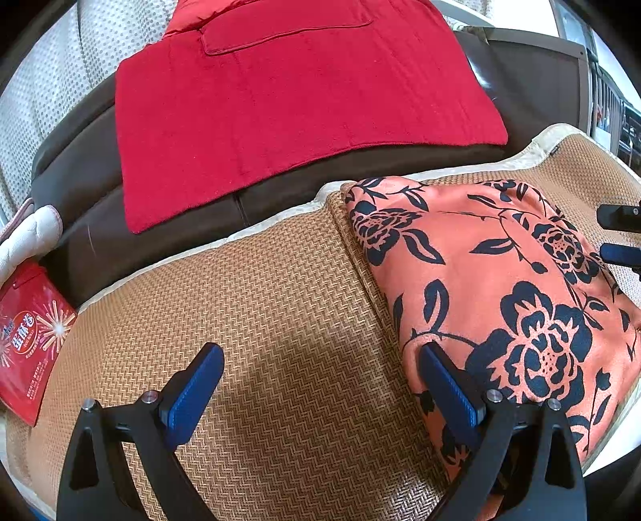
Q1. Which is the more faraway one, the spot at (249,314) or the spot at (194,167)?
A1. spot at (194,167)

Q2. Camera distance of the spot at (462,220)? Use cm. Number only.
A2. 14.5

Q3. Depth of the spot at (144,205) from the viewer? Use cm. Number only.
A3. 35.4

Q4. What's the range from the camera to the spot at (122,190)? Use cm. Number only.
A4. 35.0

